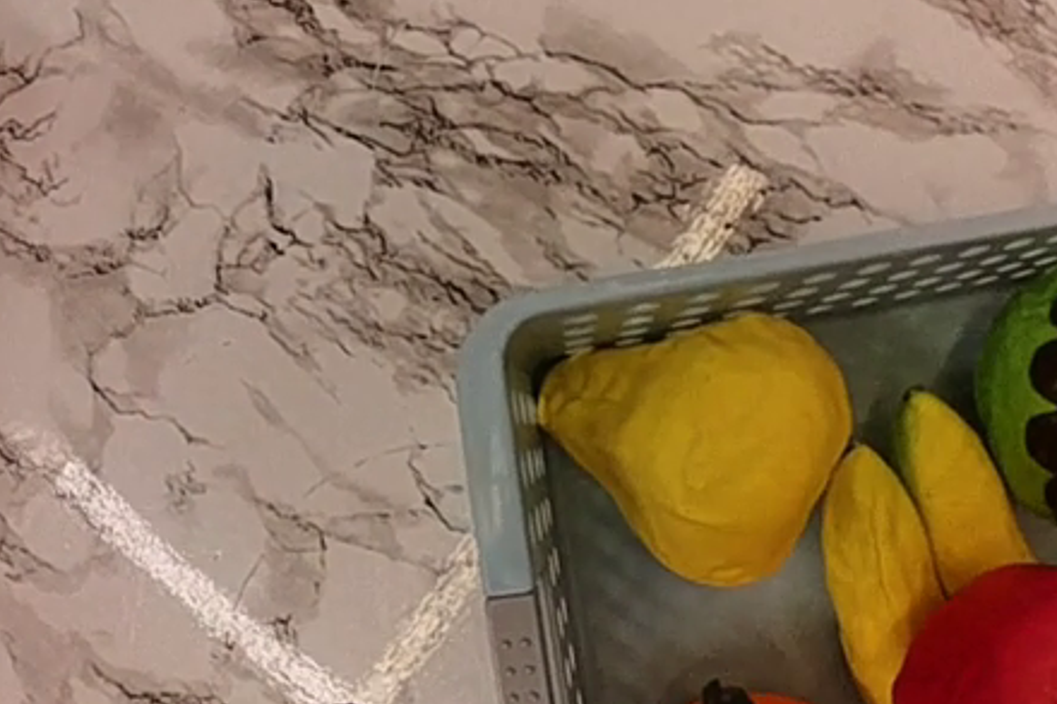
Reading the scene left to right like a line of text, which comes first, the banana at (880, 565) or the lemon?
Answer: the lemon
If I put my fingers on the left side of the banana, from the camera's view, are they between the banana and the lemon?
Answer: yes
